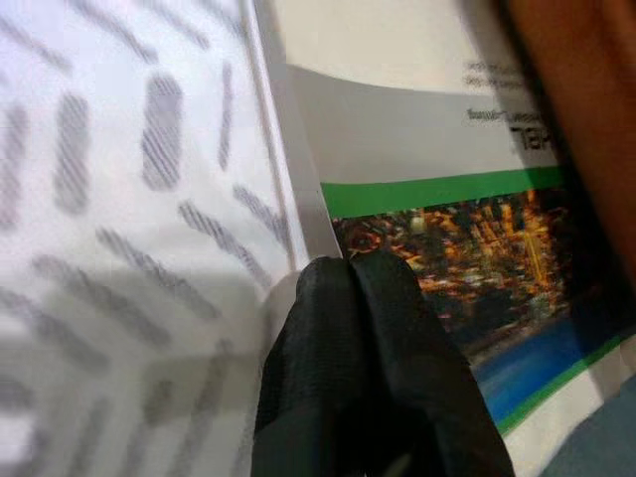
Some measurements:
Next, the distance between the spot at pixel x=490, y=32 and the spot at pixel x=180, y=110. Answer in cm. Format: JSON
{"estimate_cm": 13.0}

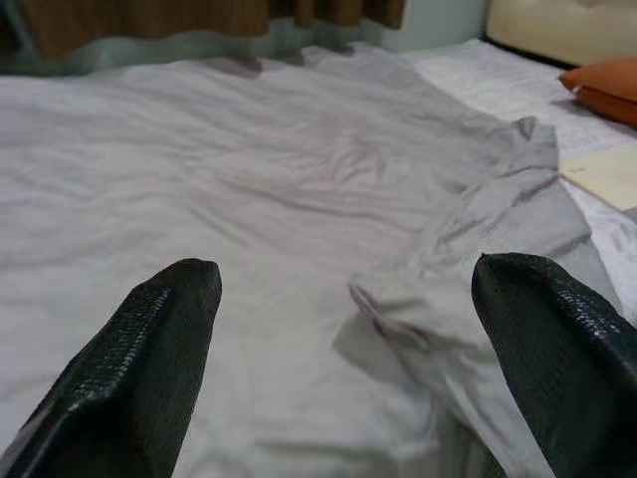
Next, the distance between the spot at pixel x=527, y=277 and the spot at pixel x=142, y=195. Answer in cm. Format: JSON
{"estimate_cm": 58.7}

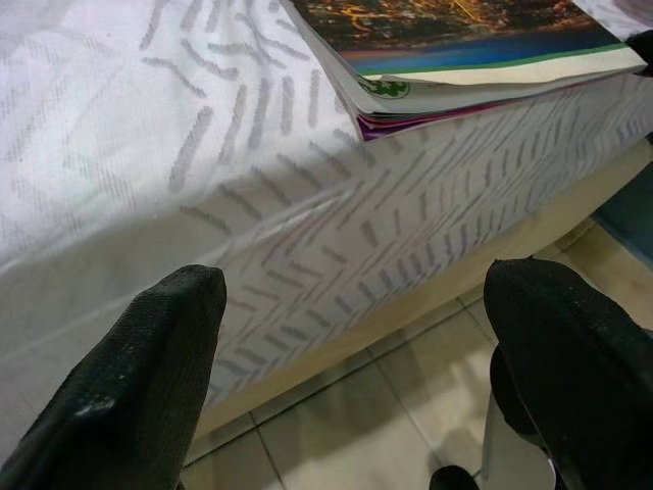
Next, the distance between the spot at pixel x=375, y=415 and the spot at pixel x=49, y=156. Answer in cm. Format: JSON
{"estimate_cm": 52.6}

